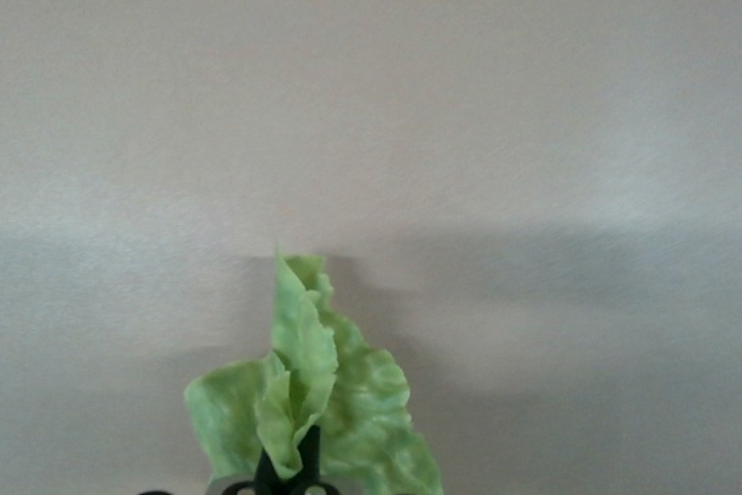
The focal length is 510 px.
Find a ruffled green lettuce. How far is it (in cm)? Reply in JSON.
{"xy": [322, 377], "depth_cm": 15.5}
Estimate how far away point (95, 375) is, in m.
0.213
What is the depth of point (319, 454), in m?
0.145
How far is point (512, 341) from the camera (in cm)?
20.5
